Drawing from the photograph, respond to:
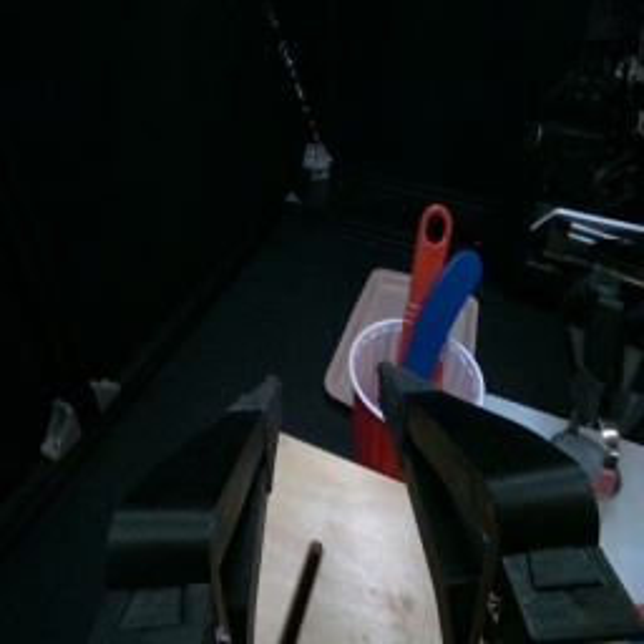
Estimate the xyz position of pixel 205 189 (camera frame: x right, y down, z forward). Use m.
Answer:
(-0.164, -0.140, 0.549)

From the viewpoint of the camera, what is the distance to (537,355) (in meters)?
0.510

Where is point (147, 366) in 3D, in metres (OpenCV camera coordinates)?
(-0.219, 0.040, 0.492)

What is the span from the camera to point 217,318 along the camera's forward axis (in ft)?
1.863

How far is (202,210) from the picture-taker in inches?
21.79

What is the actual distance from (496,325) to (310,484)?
0.401m

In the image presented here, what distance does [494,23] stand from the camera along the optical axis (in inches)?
24.58

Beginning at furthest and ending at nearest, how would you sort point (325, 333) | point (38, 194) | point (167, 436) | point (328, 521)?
point (325, 333), point (167, 436), point (38, 194), point (328, 521)

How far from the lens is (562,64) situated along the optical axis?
0.607m

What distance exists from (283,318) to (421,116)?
1.315ft

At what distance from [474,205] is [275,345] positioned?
1.458 feet

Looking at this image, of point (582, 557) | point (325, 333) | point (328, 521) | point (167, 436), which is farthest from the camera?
point (325, 333)

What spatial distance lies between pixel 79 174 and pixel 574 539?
1.471 ft

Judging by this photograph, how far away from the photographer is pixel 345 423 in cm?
45.6

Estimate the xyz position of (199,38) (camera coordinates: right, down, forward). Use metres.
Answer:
(-0.152, -0.265, 0.485)

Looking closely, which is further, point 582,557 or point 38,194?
point 38,194

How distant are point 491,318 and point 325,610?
44.6cm

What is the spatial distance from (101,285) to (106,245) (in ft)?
0.111

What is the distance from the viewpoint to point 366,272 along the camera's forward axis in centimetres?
65.0

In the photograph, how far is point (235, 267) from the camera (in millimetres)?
627

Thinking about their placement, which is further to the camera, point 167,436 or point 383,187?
point 383,187

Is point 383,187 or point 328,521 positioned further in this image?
point 383,187

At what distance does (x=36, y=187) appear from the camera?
1.153 feet
